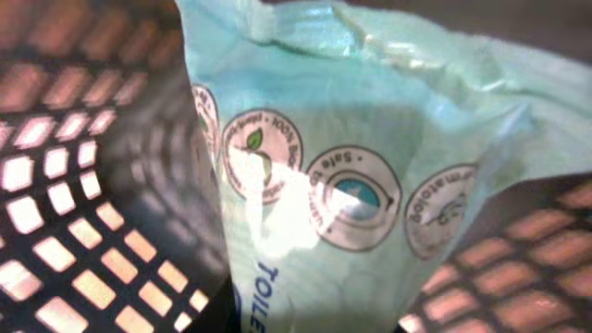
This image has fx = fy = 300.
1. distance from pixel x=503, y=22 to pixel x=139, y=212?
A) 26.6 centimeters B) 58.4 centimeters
A
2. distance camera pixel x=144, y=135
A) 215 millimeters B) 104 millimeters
A
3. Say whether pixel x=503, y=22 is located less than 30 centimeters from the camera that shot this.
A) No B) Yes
B
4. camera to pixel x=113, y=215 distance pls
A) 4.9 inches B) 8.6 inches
B
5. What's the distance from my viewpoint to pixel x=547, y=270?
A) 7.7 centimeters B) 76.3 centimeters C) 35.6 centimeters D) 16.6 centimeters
D
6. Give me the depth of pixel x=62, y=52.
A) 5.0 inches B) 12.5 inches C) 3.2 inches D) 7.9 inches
A
